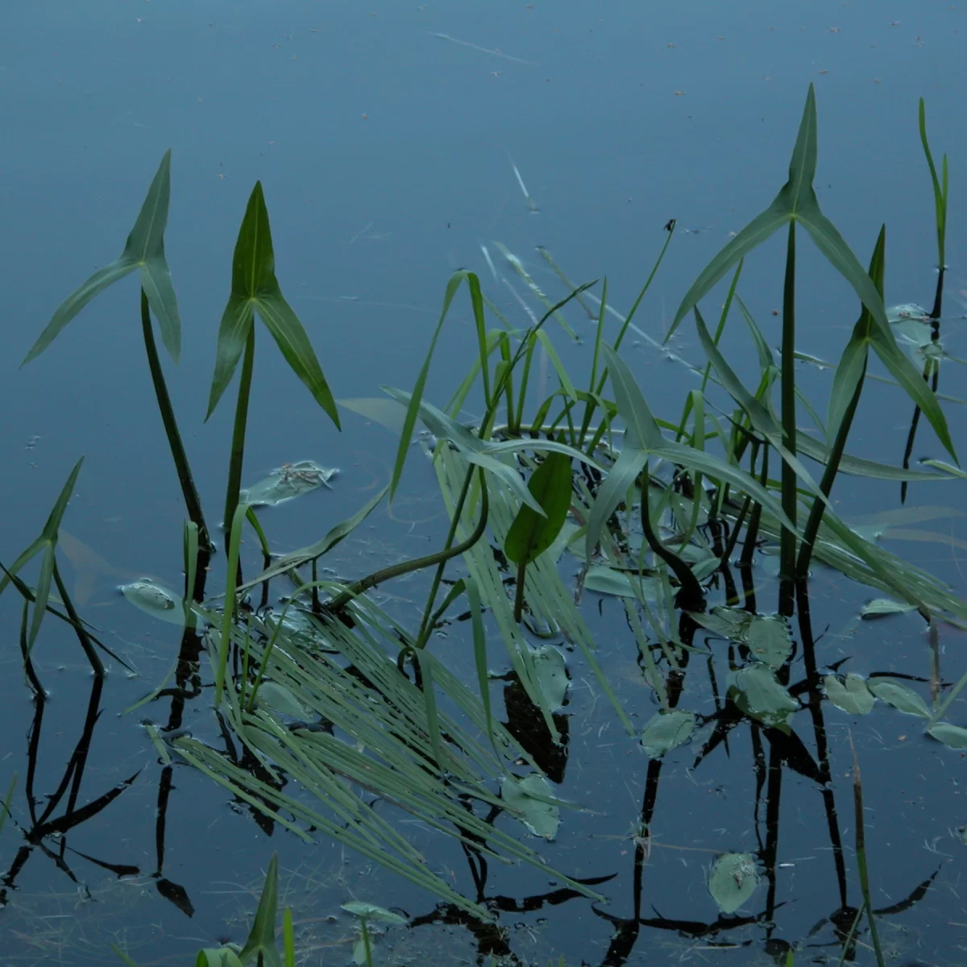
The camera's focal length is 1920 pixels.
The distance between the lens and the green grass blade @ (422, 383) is 1.35 metres.
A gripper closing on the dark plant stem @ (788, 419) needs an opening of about 0.01 metres.
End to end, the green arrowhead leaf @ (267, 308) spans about 0.19 metres.
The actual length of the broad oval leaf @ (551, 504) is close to 0.09 metres.
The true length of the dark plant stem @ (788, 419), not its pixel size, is 0.30 metres.
